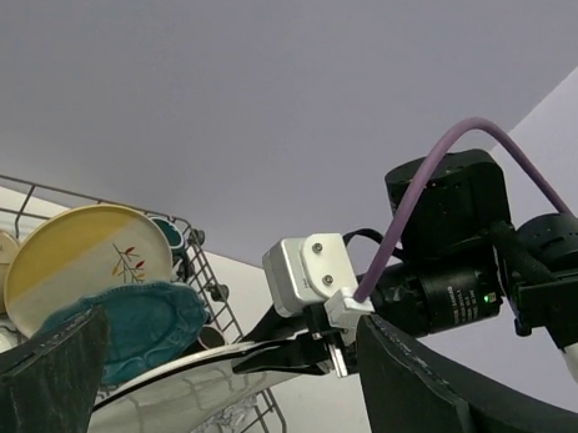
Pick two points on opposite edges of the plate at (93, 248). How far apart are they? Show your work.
True size ≈ 19.5 cm
Edge pixels: (4, 291), (159, 229)
Size in the image = √((159 − 4)² + (291 − 229)²) = 167 px
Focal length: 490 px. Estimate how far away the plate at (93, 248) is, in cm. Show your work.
Distance from the camera = focal length × true size / size in the image = 490 × 19.5 / 167 = 57.2 cm
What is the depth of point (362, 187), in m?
1.00
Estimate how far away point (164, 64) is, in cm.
70.8
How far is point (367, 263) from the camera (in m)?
1.18
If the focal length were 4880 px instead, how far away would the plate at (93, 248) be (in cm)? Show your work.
Distance from the camera = focal length × true size / size in the image = 4880 × 19.5 / 167 = 569.8 cm
